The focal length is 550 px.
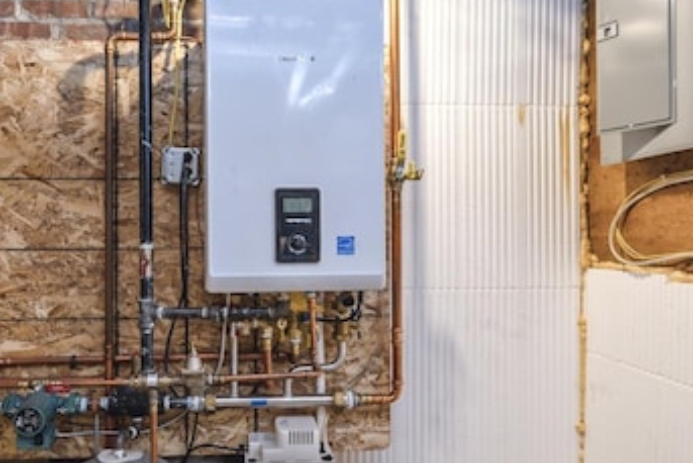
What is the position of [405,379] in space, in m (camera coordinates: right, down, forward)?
(0.18, 0.48, 1.81)

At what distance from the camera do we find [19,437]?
1.31 m

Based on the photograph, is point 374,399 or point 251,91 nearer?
point 251,91

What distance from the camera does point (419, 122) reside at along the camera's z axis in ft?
6.10

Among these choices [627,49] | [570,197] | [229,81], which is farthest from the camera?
[570,197]

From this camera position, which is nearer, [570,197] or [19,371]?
[19,371]

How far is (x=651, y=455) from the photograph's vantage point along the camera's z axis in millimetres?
1676

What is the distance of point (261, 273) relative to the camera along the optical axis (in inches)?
53.6

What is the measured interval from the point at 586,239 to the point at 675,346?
0.47 m

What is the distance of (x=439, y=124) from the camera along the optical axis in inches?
73.9

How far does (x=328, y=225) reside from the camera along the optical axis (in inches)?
55.2

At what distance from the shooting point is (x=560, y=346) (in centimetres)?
195

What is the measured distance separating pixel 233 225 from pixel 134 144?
1.64 ft

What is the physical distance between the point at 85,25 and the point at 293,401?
130 centimetres

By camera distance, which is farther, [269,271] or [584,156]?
[584,156]

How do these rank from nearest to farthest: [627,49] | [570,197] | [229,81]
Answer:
[229,81] → [627,49] → [570,197]

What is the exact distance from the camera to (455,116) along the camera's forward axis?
1.89 meters

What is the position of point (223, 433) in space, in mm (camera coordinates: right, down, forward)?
(-381, 615, 1610)

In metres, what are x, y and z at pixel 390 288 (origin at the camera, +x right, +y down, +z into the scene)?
(0.12, 0.18, 1.73)

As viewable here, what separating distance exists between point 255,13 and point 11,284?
3.41ft

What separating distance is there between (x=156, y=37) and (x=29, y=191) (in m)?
0.60

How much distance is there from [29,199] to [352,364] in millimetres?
1100

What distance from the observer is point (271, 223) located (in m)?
1.37
